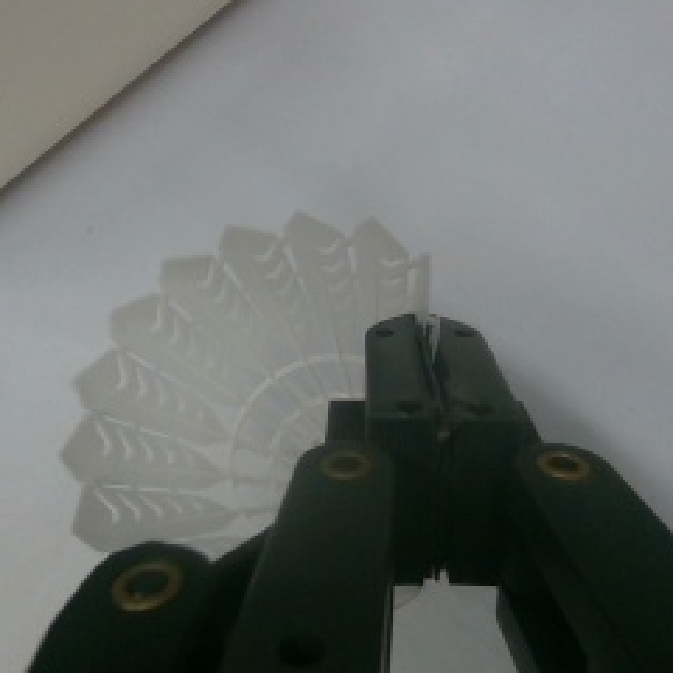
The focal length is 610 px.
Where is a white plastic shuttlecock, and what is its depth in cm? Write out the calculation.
Location: (228, 365)
Opposite edges: (95, 545), (333, 230)
Apparent span = sqrt((333 - 95)**2 + (545 - 230)**2) = 395 px
Real span ~ 11.3 cm
Depth = focal length * real span / apparent span = 610 * 11.3 / 395 = 17.5 cm
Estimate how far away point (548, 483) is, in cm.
7.1
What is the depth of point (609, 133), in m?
0.209
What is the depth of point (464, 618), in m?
0.155
